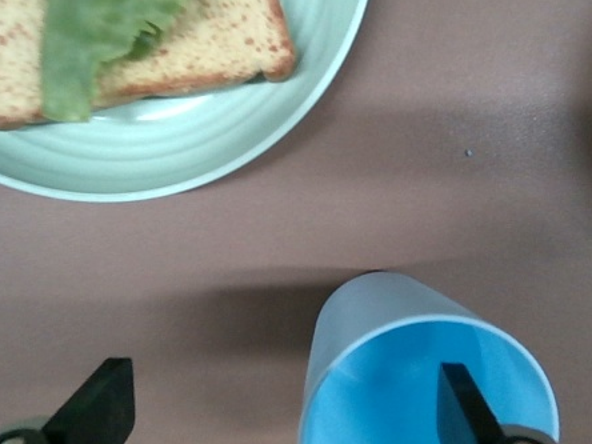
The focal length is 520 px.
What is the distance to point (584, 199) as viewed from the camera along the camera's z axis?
22.4cm

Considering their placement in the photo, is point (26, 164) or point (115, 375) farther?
point (26, 164)

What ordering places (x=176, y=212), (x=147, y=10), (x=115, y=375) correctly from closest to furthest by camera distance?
(x=115, y=375) < (x=147, y=10) < (x=176, y=212)

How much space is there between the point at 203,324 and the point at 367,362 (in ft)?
0.244

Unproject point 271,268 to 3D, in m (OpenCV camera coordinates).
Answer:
(-0.010, 0.020, 0.226)

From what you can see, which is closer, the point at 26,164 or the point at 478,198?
the point at 26,164

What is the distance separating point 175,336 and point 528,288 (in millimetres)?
159

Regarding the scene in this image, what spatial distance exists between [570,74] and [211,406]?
0.705ft

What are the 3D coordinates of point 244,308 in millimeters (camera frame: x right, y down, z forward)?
(-22, 38, 229)

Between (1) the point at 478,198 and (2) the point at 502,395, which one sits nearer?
(2) the point at 502,395

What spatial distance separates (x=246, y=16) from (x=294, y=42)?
2.5 centimetres

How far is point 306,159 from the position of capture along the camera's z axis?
21.8 cm

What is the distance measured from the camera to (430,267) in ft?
0.748

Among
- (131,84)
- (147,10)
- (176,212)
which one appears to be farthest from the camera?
(176,212)

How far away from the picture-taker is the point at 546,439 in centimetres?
11.0

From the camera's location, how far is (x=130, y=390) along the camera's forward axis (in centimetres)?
15.5

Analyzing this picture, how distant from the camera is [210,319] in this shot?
0.230m

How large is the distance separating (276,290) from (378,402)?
6.5cm

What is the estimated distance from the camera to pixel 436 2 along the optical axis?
20.8 cm

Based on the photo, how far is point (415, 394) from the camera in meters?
0.226

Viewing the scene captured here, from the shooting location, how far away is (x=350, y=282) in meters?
0.228

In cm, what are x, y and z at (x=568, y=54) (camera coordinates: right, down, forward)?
(11.7, -7.2, 21.3)

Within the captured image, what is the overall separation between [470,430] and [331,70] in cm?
12.5
